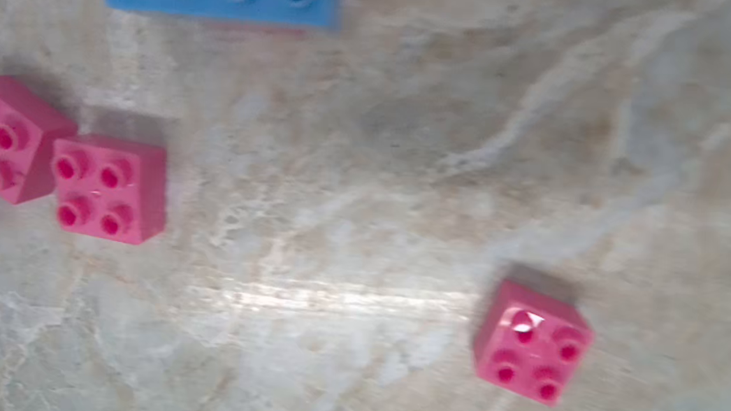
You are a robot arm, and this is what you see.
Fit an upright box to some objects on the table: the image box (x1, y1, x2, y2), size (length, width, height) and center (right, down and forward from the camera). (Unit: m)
- pink toy brick: [53, 135, 166, 244], [0.034, 0.033, 0.024], [-0.092, -0.006, 0.179] m

